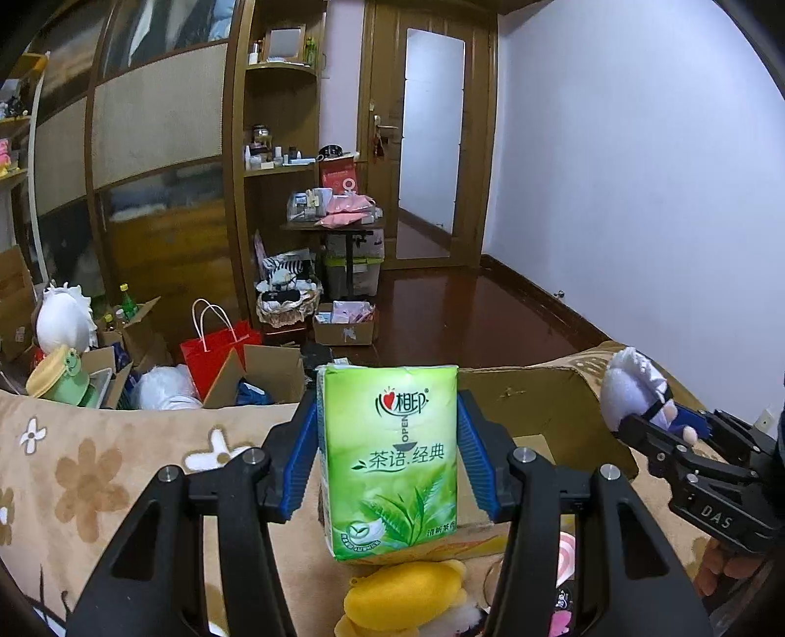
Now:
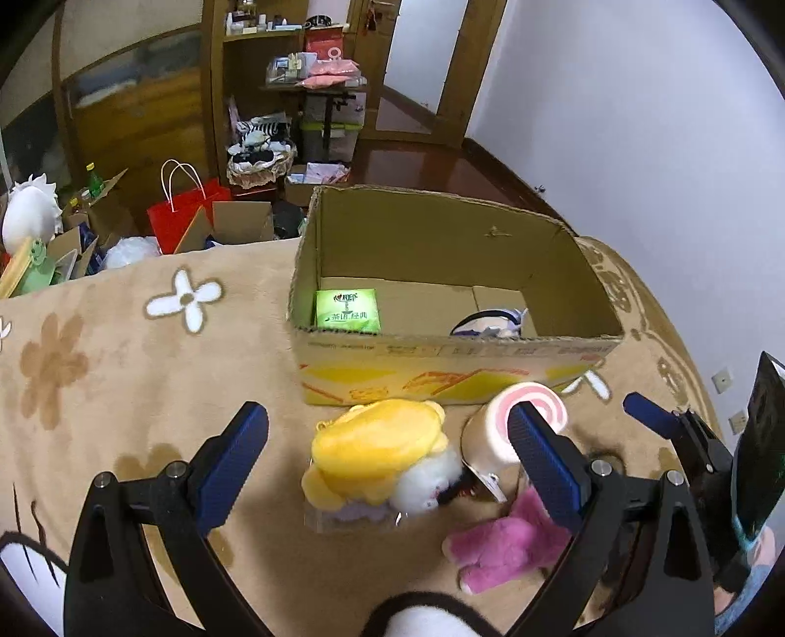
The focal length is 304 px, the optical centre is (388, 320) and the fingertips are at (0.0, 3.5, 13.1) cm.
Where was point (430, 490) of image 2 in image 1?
[450, 634]
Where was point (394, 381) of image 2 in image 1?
[418, 550]
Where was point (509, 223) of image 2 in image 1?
[522, 381]
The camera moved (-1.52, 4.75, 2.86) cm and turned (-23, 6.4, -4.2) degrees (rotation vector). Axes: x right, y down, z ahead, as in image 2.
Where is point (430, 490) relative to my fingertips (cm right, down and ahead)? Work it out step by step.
Same point in image 1: (450, 634)
Lens distortion: too large to triangulate
Depth ≈ 17.6 cm
Right of the camera ≈ 2.7 cm
Down from the camera ≈ 11.2 cm
Offset = (right, down, depth) - fingertips = (2.7, 11.2, 17.6) - (0.0, 3.5, 13.1) = (2.7, 7.7, 4.5) cm
Between the fingers? no
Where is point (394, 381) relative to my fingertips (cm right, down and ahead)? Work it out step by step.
Same point in image 1: (418, 550)
Lens distortion: too large to triangulate
Depth ≈ 19.9 cm
Right of the camera = (x - centre x) * depth / focal length = (394 - 388) * 19.9 / 304 = 0.4 cm
Down from the camera = (y - centre y) * depth / focal length = (381 - 320) * 19.9 / 304 = 4.0 cm
Offset = (right, down, depth) - fingertips = (0.4, 4.0, 19.9) - (0.0, 3.5, 13.1) = (0.4, 0.5, 6.8) cm
Between the fingers? no
